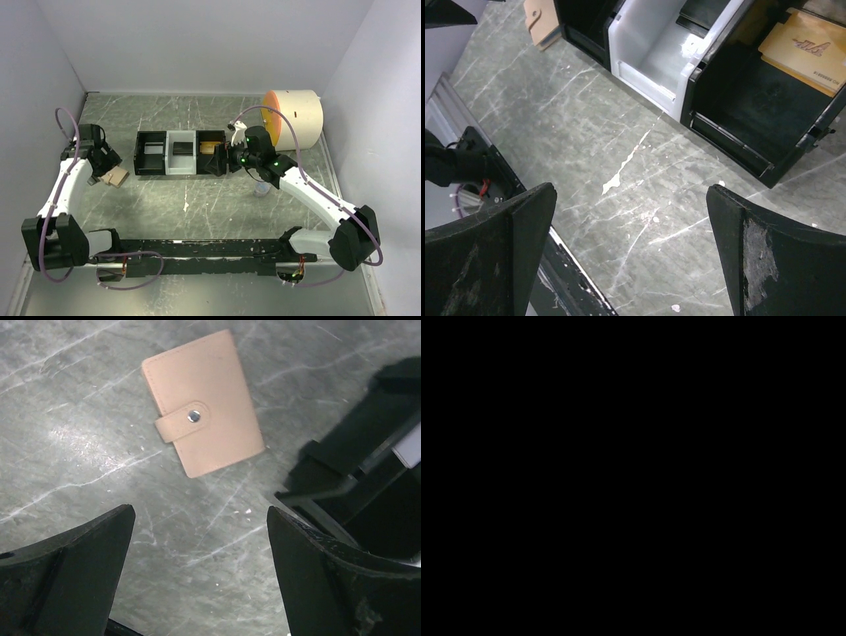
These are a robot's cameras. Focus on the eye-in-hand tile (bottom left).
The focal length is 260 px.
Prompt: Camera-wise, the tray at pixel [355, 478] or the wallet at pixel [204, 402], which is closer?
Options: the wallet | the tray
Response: the tray

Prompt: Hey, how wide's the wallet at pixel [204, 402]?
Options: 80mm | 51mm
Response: 80mm

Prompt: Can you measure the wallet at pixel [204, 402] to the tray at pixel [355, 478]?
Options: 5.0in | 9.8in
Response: 5.0in

